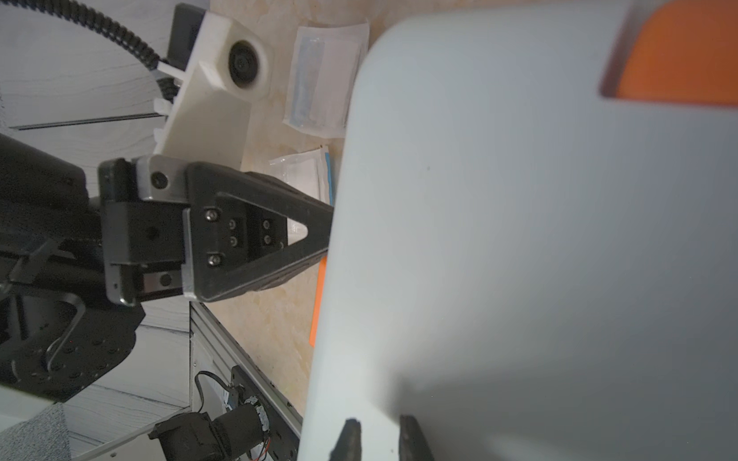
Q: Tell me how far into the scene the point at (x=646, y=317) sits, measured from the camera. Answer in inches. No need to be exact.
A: 2
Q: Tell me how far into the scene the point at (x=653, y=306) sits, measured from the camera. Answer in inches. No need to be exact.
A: 2
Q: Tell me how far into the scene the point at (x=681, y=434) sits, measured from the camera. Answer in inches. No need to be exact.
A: 2
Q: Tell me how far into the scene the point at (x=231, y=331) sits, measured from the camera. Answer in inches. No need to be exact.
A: 22
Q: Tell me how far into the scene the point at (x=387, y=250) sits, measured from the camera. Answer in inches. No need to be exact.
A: 4
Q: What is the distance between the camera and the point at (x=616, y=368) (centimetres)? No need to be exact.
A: 6
